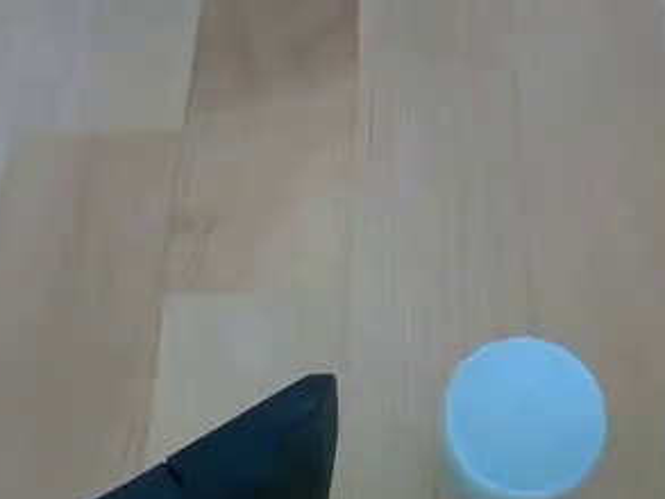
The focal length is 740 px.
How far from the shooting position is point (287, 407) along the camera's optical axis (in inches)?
3.57

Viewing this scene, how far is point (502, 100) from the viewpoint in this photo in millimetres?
209

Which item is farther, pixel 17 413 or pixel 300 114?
pixel 300 114

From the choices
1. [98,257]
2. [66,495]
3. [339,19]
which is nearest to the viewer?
[66,495]

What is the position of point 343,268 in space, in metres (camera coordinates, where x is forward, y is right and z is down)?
(0.193, 0.004, 0.005)

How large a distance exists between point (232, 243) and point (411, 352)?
0.184ft

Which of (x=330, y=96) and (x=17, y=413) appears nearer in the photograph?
(x=17, y=413)

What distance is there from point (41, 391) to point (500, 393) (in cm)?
12.3

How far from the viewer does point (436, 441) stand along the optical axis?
173mm

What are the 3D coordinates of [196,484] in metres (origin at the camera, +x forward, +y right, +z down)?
(0.071, -0.013, 0.022)

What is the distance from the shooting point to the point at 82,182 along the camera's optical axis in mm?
213

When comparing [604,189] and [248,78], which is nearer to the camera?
[604,189]

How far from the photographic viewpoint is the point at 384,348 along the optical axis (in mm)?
184

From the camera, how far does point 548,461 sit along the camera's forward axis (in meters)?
0.11

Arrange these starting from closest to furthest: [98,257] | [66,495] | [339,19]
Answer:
[66,495], [98,257], [339,19]

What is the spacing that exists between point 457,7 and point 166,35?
87 millimetres

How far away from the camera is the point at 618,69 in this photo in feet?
0.69

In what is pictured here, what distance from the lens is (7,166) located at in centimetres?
21.7

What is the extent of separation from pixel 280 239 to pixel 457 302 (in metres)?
0.05

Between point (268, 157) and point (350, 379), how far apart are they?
0.221 ft

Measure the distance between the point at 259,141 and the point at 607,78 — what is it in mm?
102

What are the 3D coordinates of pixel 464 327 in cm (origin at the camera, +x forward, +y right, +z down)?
(18.3, 3.4, 2.0)

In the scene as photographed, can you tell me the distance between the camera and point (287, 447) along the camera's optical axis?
0.262 feet
